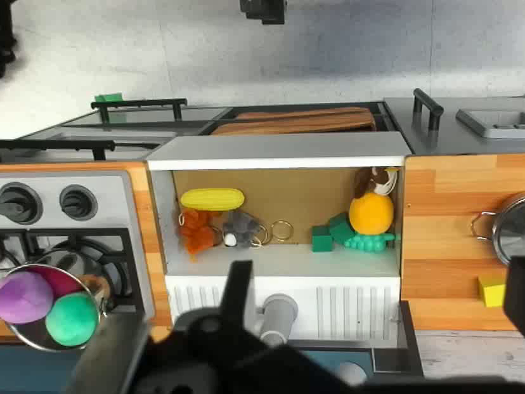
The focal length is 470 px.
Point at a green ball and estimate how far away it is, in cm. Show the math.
Position in the image: (71, 319)
Endpoints: (63, 295), (79, 344)
Span in the image = √((79 − 63)² + (344 − 295)²) = 52 px
Real span ≈ 6.0 cm
Distance from the camera = focal length × real span ÷ span in the image = 470 × 6.0 ÷ 52 = 54.2 cm
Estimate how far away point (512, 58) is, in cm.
97.3
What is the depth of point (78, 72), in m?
1.04
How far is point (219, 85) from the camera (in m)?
1.03
